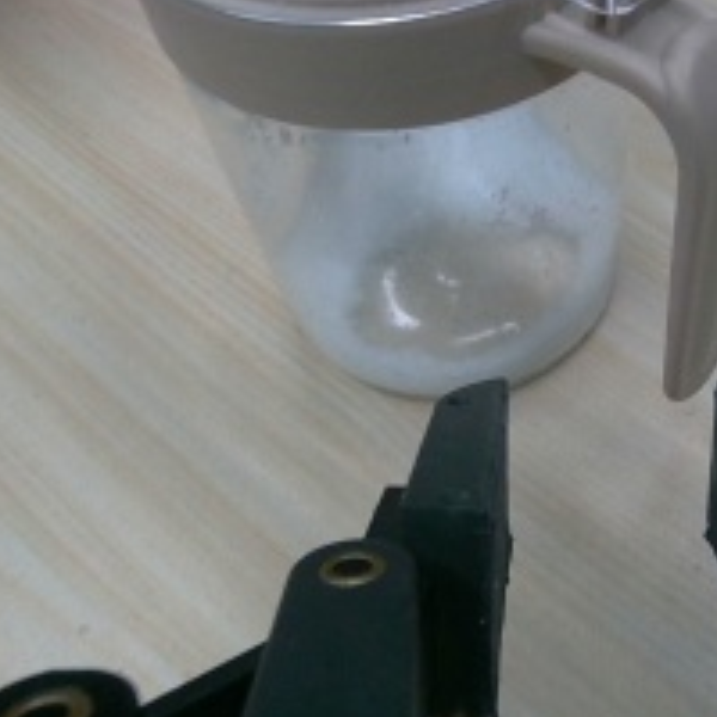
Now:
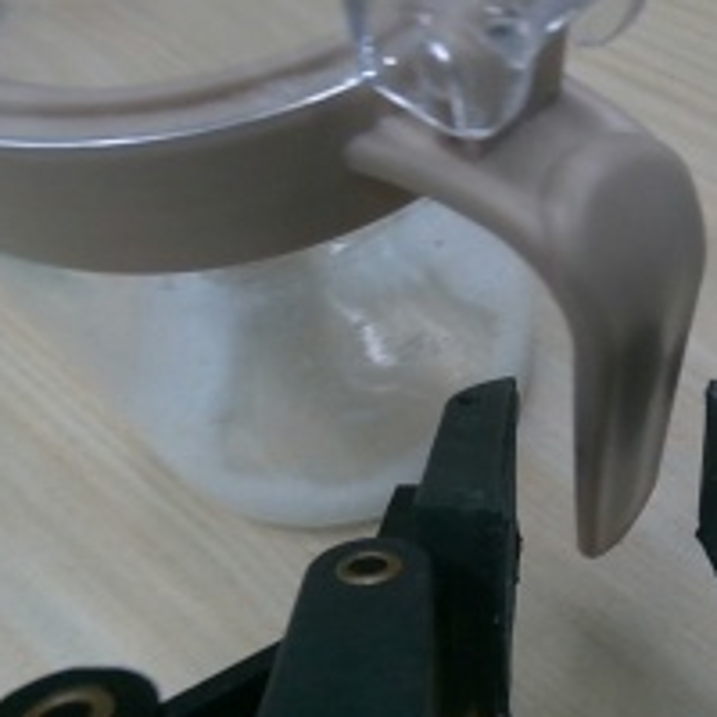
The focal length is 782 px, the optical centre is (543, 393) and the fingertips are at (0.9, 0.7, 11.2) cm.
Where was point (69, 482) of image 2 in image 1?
[236, 364]
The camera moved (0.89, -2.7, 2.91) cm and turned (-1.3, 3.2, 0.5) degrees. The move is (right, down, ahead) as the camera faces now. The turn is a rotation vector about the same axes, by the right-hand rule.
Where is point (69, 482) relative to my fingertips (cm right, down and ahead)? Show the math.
Same point in image 1: (236, 364)
Lens distortion: small
Without the rotation = (236, 364) rotated by (1.3, -3.2, -0.5) degrees = (184, 348)
Parallax in y = 348 - 482 = -134 px
Pixels from centre = 348 - 393 = -45 px
Depth = (focal length · move down - pixels from centre · move ahead) / parallax = (782 · (-2.7) - (-45) · 2.91) / (-134) = (-2111.4 - (-130.95)) / (-134) = -1980.45 / (-134) = 14.8 cm
Right of the camera = (x - centre x) · depth / focal length = (69 - 543) · 14.8 / 782 = -9.0 cm
Down from the camera = (y - centre y) · depth / focal length = (482 - 393) · 14.8 / 782 = 1.7 cm
From the fingertips = (right, down, depth) - fingertips = (-9.0, 1.7, 14.8) - (0.9, 0.7, 11.2) = (-9.9, 1.0, 3.6) cm
Would closing now pinch that exact spot? no
